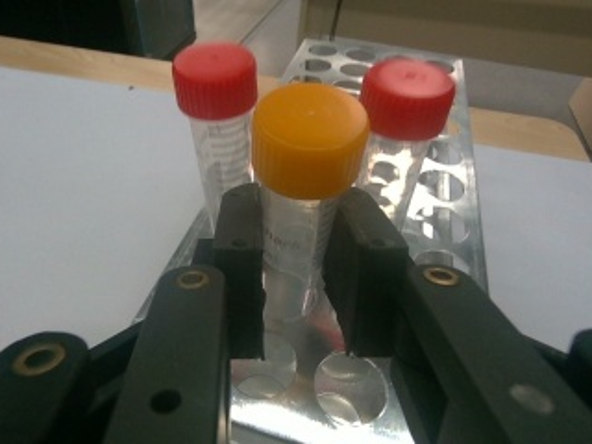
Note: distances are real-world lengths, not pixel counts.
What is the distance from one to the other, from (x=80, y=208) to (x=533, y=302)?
0.878 feet

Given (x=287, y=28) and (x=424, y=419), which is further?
(x=287, y=28)

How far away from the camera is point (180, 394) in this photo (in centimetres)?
4.9

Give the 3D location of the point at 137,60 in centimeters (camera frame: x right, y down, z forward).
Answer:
(-17.7, -18.1, 43.5)

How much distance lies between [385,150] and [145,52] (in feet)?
5.445

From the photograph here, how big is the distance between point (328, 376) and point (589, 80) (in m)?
2.213

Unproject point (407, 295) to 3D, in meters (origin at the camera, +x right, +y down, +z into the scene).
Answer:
(0.020, 0.013, 0.075)

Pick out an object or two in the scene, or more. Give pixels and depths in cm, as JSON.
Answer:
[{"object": "orange-capped tube", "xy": [309, 141], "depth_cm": 5.9}]

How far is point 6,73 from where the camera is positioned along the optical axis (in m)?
0.353

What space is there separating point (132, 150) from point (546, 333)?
0.279m

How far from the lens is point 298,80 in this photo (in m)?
0.229

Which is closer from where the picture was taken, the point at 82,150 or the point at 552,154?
the point at 82,150

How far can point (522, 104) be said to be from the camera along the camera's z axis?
6.109 feet

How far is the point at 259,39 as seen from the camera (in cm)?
220.5

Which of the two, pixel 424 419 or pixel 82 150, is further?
pixel 82 150

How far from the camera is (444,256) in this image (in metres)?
0.130

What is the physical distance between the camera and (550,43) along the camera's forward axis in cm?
125.7

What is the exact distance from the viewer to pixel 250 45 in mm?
2140
